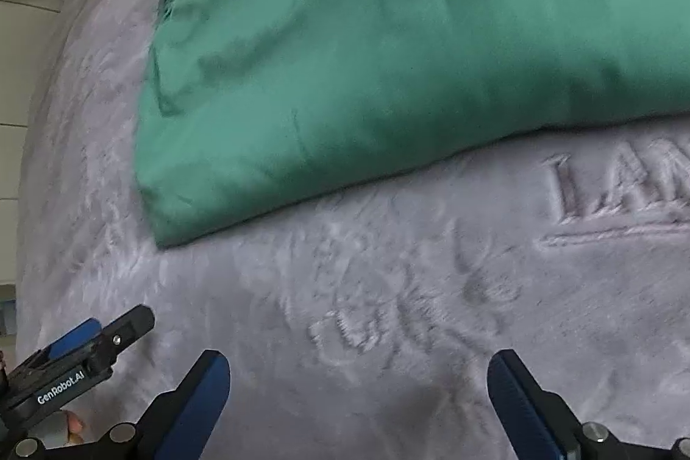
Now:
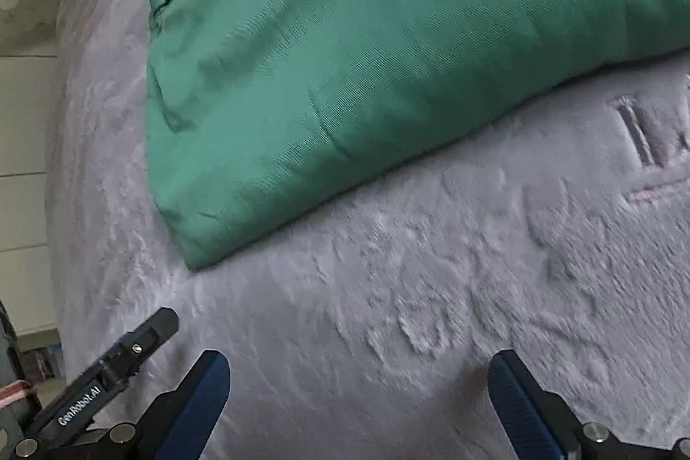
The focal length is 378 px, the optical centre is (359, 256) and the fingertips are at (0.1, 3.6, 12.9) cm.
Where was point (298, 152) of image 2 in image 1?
[275, 160]
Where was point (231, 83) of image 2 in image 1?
[225, 83]
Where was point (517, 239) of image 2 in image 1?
[445, 261]
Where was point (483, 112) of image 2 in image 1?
[435, 152]
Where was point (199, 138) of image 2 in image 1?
[188, 128]
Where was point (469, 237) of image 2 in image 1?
[406, 254]
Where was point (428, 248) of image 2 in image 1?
[370, 258]
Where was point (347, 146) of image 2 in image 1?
[316, 162]
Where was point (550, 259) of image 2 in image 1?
[470, 282]
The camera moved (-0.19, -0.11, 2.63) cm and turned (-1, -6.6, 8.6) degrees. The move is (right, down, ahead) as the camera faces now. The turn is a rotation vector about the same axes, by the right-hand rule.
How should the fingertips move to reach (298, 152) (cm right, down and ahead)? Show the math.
In image 1: (275, 160)
Lens distortion: small
Without the rotation = (275, 160) rotated by (1, 6.6, -8.6) degrees = (306, 165)
Shift in y = 165 - 152 = 13 px
Pixels from centre = 165 - 256 = -91 px
Depth = (focal length * move down - pixels from centre * move ahead) / shift = (378 * (-0.11) - (-91) * 2.63) / 13 = (-41.58 - (-239.33)) / 13 = 197.75 / 13 = 15.2 cm
Right of the camera = (x - centre x) * depth / focal length = (298 - 359) * 15.2 / 378 = -2.5 cm
Down from the camera = (y - centre y) * depth / focal length = (152 - 256) * 15.2 / 378 = -4.2 cm
From the fingertips = (right, down, depth) - fingertips = (-2.5, -4.2, 15.2) - (0.1, 3.6, 12.9) = (-2.6, -7.8, 2.3) cm
Between the fingers? no
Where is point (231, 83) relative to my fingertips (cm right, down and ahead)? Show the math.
In image 1: (225, 83)
Lens distortion: too large to triangulate
Depth ~ 18.4 cm
Right of the camera ~ -7.1 cm
Down from the camera ~ -9.5 cm
From the fingertips = (right, down, depth) - fingertips = (-7.1, -9.5, 18.4) - (0.1, 3.6, 12.9) = (-7.2, -13.1, 5.5) cm
Between the fingers? no
